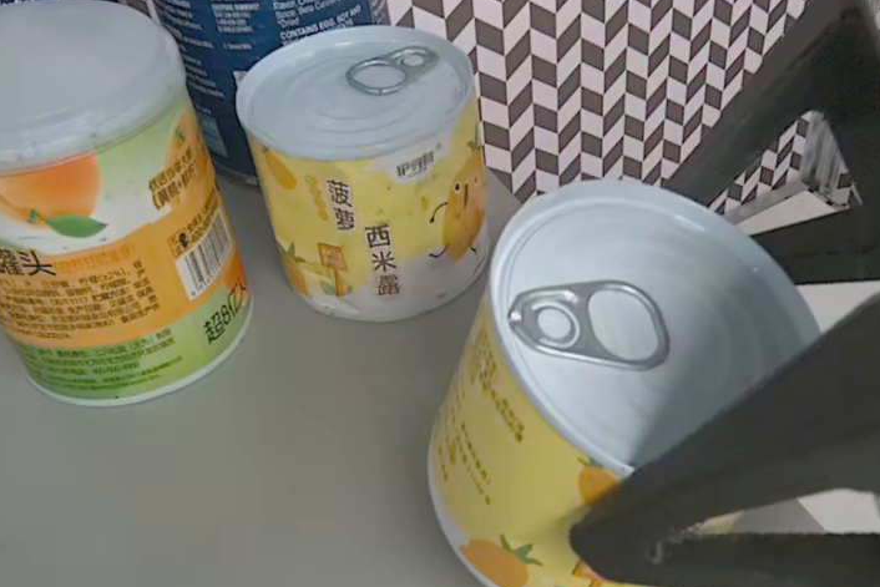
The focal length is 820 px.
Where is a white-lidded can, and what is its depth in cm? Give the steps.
Pixel: (642, 312)
Opposite edges: (487, 585), (704, 207)
Span in pixels = sqrt((704 - 487)^2 + (585 - 207)^2) = 436 px
Actual span ≈ 9.2 cm
Distance = focal length * actual span / span in pixels = 820 * 9.2 / 436 = 17.3 cm
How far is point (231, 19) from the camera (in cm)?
28.8
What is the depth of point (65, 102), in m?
0.209
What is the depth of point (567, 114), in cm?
74.9
